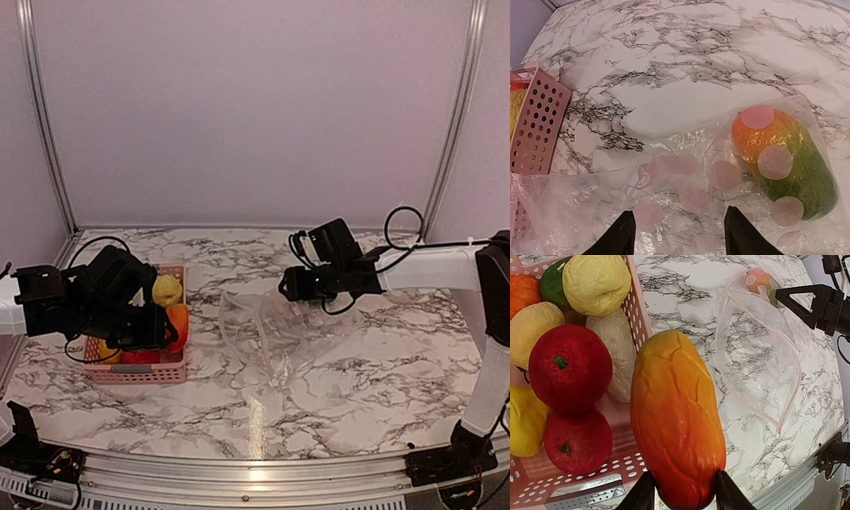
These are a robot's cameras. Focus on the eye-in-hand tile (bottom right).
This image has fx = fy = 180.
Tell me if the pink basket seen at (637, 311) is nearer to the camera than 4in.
no
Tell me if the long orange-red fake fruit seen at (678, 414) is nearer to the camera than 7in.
yes
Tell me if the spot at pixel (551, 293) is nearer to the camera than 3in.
no
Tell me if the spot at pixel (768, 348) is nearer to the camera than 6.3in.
no
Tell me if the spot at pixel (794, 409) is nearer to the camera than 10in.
no
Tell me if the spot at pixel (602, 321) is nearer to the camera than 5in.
no
